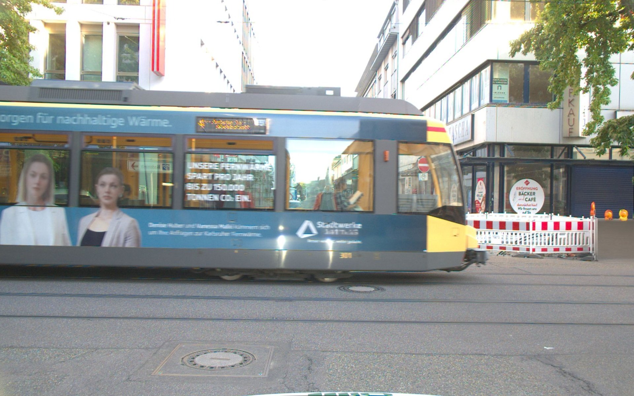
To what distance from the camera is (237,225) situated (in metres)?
9.39

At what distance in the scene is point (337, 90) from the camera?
9939mm

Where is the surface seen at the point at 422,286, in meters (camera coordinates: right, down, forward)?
(1.78, 1.55, 9.50)

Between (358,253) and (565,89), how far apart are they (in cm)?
1507

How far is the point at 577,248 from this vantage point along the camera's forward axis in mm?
16113

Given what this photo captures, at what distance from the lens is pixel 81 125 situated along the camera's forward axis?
934 centimetres

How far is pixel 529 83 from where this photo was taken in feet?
81.7

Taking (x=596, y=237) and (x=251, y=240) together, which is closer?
(x=251, y=240)

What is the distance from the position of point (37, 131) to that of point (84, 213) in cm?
160

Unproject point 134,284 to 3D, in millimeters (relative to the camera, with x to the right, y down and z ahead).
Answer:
(-3188, 1451, 9070)

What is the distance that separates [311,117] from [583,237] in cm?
1111

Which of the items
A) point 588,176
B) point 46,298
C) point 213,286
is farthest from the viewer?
point 588,176

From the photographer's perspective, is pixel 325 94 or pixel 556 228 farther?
pixel 556 228

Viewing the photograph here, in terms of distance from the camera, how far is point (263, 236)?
9.42 meters

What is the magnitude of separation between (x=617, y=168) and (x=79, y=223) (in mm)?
20131

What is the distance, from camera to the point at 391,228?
9.55 m

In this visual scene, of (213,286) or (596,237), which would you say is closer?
(213,286)

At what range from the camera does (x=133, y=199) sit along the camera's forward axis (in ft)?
30.6

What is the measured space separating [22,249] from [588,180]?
1997 centimetres

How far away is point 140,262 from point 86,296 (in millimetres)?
1247

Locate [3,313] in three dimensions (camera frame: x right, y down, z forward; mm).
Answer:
(-4131, 1463, 6905)

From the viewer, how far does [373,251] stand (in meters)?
9.45

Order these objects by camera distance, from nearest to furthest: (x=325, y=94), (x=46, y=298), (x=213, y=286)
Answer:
1. (x=46, y=298)
2. (x=213, y=286)
3. (x=325, y=94)
